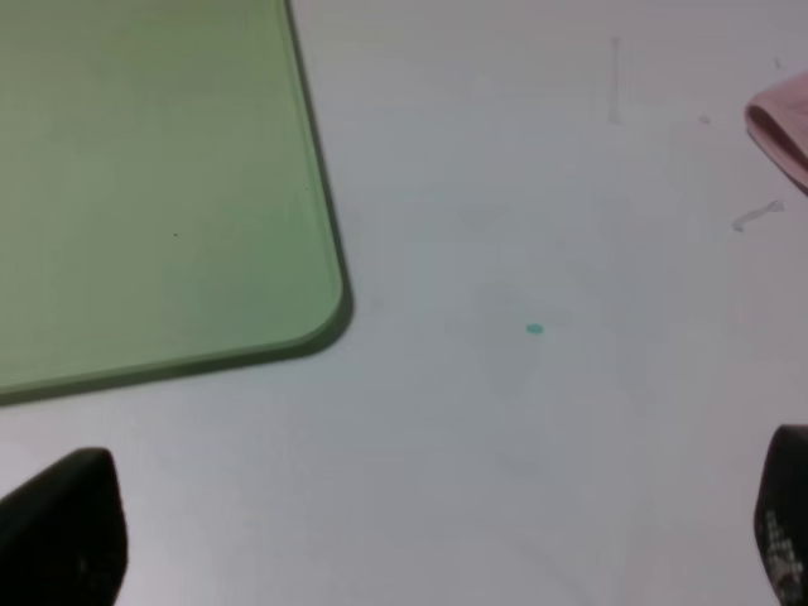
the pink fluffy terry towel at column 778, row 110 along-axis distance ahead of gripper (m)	0.37
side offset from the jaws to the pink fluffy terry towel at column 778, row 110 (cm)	right: 22
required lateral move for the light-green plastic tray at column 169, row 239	left
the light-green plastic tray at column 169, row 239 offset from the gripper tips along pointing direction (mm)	308
